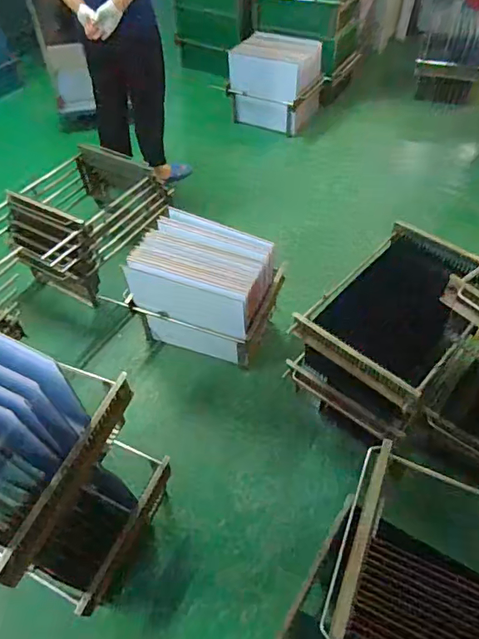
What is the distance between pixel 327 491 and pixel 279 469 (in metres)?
0.174

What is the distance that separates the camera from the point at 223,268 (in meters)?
1.689

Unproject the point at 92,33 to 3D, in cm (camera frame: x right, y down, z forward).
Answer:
(-62.6, -121.7, 199.9)

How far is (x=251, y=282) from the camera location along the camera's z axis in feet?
5.369

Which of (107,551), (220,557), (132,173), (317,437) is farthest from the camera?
(132,173)

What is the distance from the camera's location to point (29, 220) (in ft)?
6.800

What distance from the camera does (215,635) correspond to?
1.319m

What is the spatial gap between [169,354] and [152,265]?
46.5 centimetres

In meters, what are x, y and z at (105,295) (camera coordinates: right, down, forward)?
(-0.581, -0.103, 2.030)

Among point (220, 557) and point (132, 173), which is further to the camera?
point (132, 173)

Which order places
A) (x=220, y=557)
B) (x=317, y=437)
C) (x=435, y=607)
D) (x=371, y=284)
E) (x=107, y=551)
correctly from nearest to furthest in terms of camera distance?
(x=435, y=607), (x=107, y=551), (x=220, y=557), (x=317, y=437), (x=371, y=284)

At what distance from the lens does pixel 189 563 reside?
140.2cm

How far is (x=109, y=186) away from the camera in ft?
8.037

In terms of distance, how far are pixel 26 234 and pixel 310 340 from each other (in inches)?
54.05

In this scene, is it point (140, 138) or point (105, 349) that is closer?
point (105, 349)

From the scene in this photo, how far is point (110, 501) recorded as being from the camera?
1.158m

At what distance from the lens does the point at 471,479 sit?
140.6 cm

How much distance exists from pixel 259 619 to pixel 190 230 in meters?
1.306

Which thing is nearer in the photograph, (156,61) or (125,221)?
(125,221)

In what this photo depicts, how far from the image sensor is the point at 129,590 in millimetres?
1309

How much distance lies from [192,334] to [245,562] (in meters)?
0.808

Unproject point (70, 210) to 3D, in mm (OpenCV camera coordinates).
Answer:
(-845, -546, 2342)

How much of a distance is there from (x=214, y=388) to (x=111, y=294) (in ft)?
2.005
